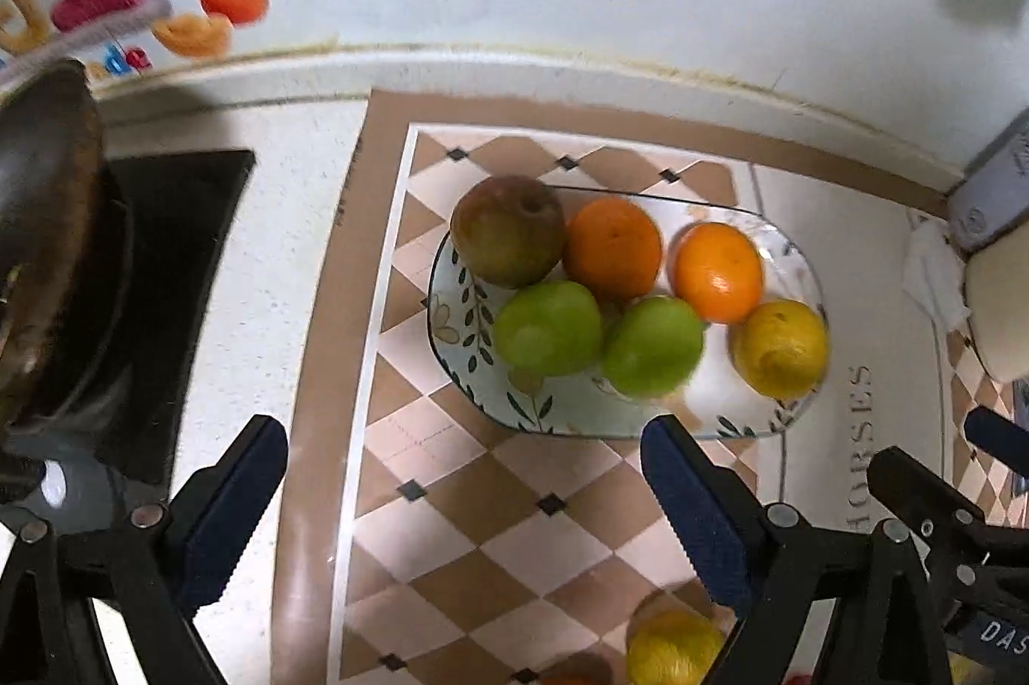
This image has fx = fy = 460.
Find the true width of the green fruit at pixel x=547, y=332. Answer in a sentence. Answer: I'd put it at 0.058 m.
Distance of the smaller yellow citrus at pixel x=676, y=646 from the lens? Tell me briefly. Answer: 0.169 m or so.
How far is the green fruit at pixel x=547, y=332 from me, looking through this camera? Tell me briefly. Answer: 0.230 m, roughly.
